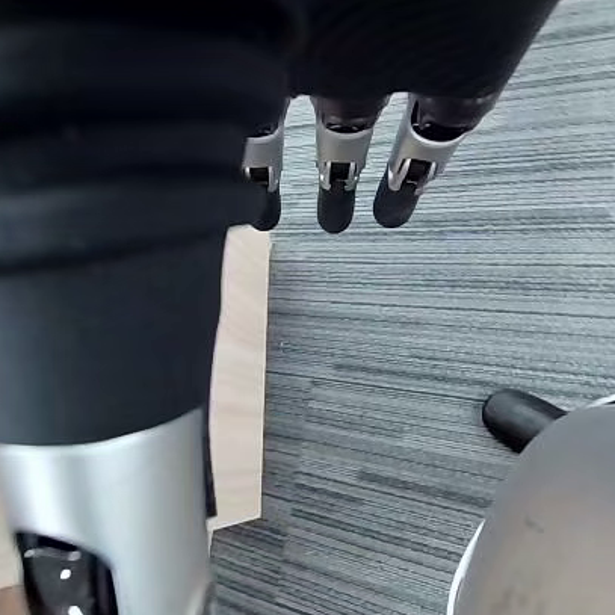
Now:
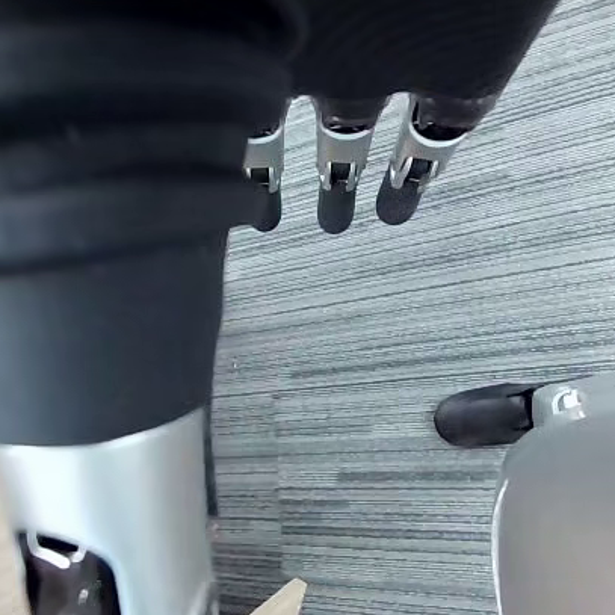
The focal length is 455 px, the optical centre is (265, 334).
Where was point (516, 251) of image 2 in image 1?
[596, 294]
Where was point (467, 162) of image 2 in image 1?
[566, 192]
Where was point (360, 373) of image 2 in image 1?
[401, 380]
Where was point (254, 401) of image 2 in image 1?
[292, 382]
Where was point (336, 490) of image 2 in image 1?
[354, 486]
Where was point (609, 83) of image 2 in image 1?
out of view
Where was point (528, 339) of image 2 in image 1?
[587, 384]
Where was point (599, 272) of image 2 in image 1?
out of view
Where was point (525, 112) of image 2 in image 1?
out of view
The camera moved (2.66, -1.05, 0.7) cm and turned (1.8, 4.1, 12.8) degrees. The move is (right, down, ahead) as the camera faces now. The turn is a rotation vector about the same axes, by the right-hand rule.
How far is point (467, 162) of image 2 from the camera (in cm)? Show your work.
Match in image 1: (566, 192)
Lens distortion: small
With the camera's turn undone = (566, 192) rotated by (-1.8, -4.1, -12.8) degrees = (484, 157)
Parallax in x = 484 - 467 = 17 px
Pixels from centre = 484 - 265 = 219 px
Depth = (focal length * move right - pixels from centre * move ahead) / parallax = (455 * 2.66 - 219 * 0.7) / 17 = (1210.3 - 153.3) / 17 = 1057 / 17 = 62.2 cm
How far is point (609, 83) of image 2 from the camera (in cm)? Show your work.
Match in image 1: out of view, so can't triangulate
Depth ~ 55.6 cm
